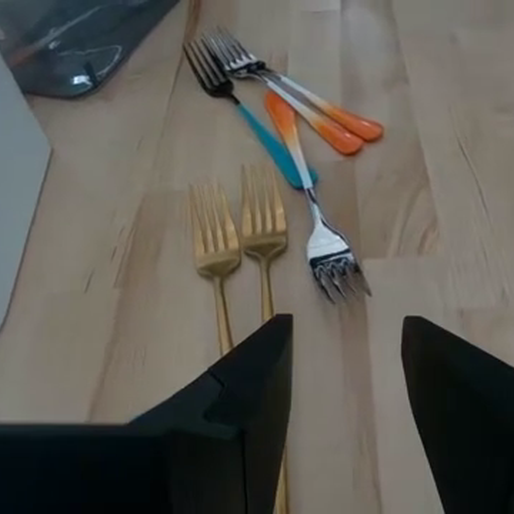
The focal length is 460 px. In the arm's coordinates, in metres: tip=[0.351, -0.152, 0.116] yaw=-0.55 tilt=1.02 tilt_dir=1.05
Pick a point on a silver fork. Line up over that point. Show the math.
Silver fork: pixel (337, 264)
Where the gripper would land: (351, 471)
Offset right in the picture ≈ -0.002 m
Offset up in the picture ≈ 0.107 m
Picture right, in the arm's axes = (cos(yaw), sin(yaw)) = (cos(-0.55), sin(-0.55)) = (0.853, -0.523)
Picture up, in the arm's axes = (-sin(yaw), cos(yaw)) = (0.523, 0.853)
Move = offset right · picture right + offset up · picture up = -0.002 · (0.853, -0.523) + 0.107 · (0.523, 0.853) = (0.054, 0.092) m
Goal = tip + move = (0.351, -0.152) + (0.054, 0.092) = (0.405, -0.060) m
Distance to move = √(0.054² + 0.092²) = 0.107 m
Lined up already (within 0.02 m)? 0.107 ≥ 0.02, so no
